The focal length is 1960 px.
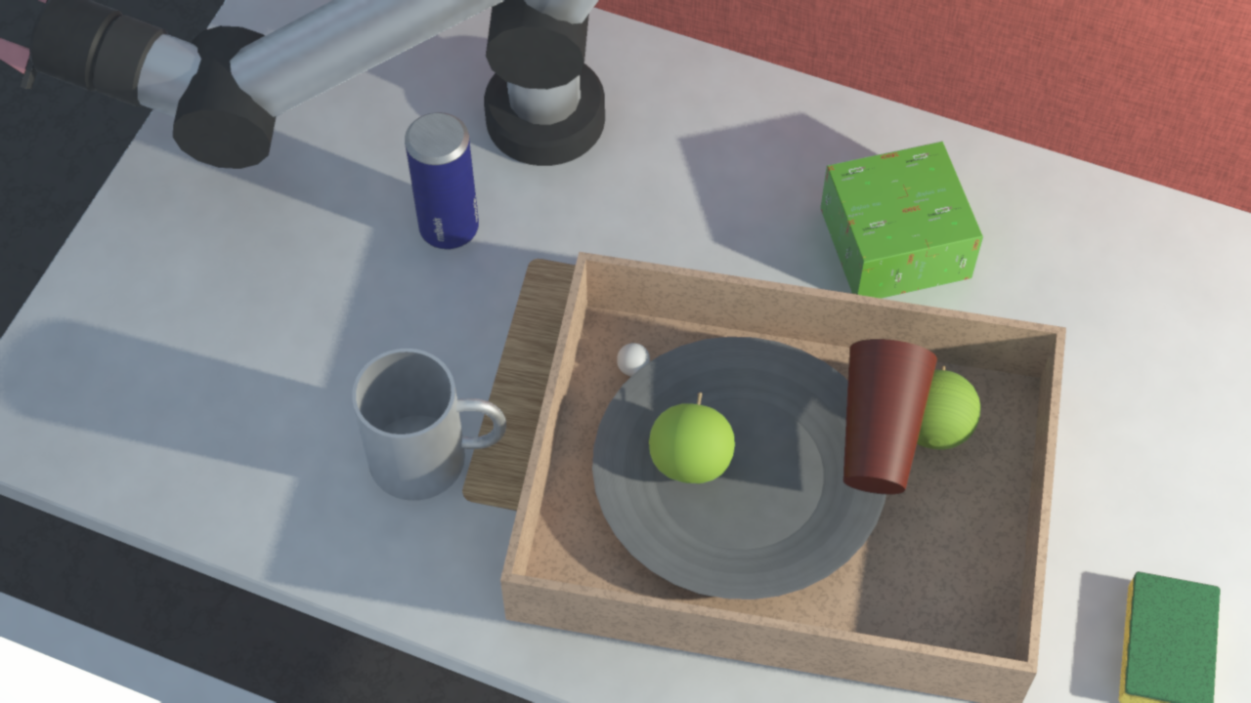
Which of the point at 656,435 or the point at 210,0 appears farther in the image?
the point at 210,0

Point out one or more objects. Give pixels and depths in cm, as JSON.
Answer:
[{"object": "sponge", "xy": [1169, 640], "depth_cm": 149.5}, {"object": "can", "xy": [442, 180], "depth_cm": 161.6}]

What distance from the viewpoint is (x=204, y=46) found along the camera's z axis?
1.654 meters

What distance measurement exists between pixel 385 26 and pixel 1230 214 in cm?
75.5

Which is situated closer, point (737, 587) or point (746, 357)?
point (737, 587)

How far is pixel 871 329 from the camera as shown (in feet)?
5.321

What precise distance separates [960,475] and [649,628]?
0.964 ft

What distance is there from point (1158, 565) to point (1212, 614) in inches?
2.58

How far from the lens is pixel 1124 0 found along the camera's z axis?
1.768 meters

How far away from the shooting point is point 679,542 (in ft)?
5.082

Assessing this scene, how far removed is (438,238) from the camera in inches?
66.58

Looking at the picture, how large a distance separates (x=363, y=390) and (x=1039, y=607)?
0.542m

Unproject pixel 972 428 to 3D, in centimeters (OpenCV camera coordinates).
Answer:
(27.8, 6.1, 156.7)

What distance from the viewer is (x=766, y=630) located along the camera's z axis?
4.767ft

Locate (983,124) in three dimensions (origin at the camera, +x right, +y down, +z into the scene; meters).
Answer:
(0.362, -0.230, 1.984)

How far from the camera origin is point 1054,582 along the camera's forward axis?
1.549 meters

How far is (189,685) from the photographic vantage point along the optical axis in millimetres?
906

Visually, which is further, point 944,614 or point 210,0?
point 210,0
